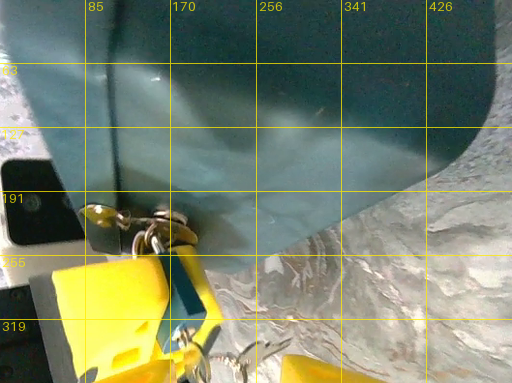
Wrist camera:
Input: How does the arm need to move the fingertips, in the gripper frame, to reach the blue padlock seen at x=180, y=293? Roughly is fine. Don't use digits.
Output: one inch to the left, zero inches up, one inch forward
